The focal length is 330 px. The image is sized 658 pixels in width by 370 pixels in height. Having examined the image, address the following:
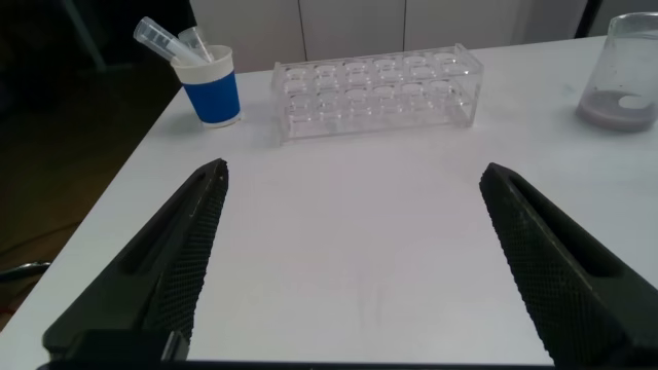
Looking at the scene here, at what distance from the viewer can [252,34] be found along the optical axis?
1.19 meters

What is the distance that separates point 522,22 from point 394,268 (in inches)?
43.98

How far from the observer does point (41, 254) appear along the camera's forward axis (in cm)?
141.3

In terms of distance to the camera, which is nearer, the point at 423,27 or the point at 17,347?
the point at 17,347

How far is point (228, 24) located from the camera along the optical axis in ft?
3.66

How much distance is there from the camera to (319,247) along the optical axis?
0.29 metres

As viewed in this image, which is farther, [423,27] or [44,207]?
[44,207]

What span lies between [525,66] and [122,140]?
7.219ft

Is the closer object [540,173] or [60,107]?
[540,173]

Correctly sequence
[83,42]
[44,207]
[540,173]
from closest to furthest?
[540,173] < [44,207] < [83,42]

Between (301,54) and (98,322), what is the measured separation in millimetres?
1420

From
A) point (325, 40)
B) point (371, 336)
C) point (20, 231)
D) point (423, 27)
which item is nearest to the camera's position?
point (371, 336)

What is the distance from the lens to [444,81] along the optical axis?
37.9cm

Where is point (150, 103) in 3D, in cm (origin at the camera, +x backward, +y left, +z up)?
(-240.7, 125.4, 58.9)

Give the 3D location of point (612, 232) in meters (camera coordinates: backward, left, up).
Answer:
(-0.272, -0.239, -0.040)

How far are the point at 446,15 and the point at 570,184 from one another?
3.461 ft

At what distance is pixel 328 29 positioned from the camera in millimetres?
1308

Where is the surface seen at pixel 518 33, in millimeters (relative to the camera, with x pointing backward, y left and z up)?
(-1055, -626, 483)

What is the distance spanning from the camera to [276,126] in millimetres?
451

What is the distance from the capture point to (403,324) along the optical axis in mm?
230

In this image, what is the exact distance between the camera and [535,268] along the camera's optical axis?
3.42 inches

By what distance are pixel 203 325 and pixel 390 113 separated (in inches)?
11.92

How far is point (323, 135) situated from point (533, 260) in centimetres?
34.4
